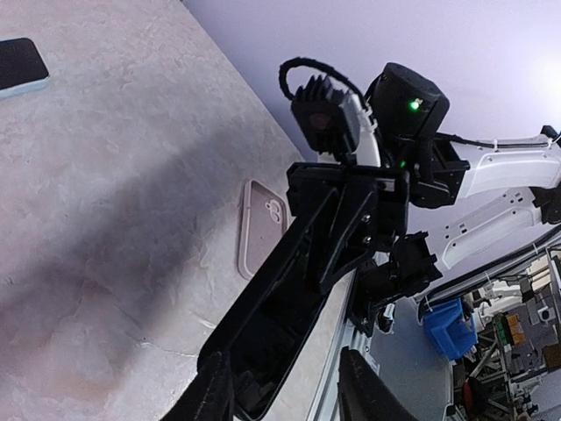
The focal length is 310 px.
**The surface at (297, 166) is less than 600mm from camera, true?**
Yes

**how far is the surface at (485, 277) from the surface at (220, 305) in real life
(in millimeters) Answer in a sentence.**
The direct distance between the surface at (220, 305) and the surface at (485, 277) works out to 677mm.

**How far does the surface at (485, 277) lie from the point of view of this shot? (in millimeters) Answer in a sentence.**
Seen from the camera, the surface at (485, 277) lies at a depth of 650mm.

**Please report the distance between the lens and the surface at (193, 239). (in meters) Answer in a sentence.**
The z-distance from the camera to the surface at (193, 239) is 0.310m.

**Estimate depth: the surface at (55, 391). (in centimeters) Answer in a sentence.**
The distance from the camera to the surface at (55, 391) is 14.3cm.

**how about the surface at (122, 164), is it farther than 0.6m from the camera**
No

